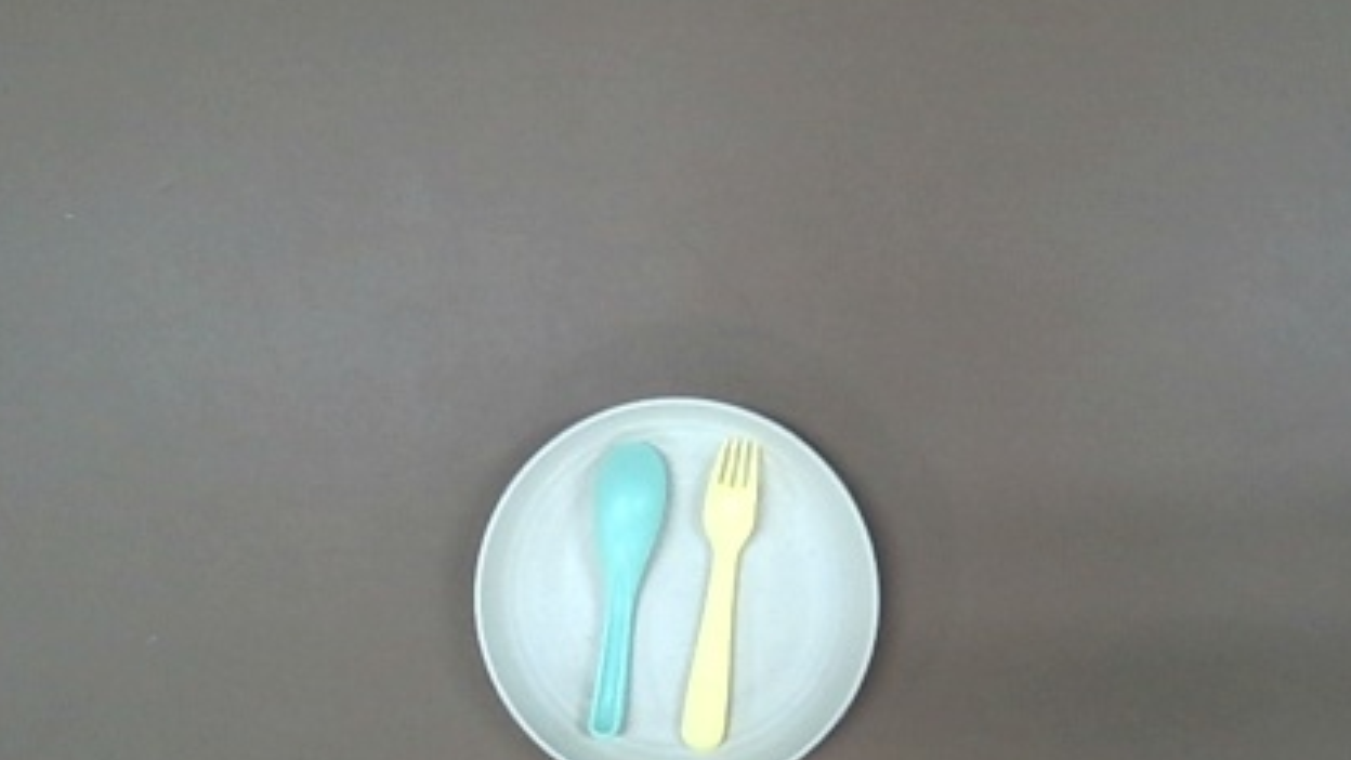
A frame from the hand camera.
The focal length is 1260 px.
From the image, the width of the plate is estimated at 203 mm.
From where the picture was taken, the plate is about 641 mm away.
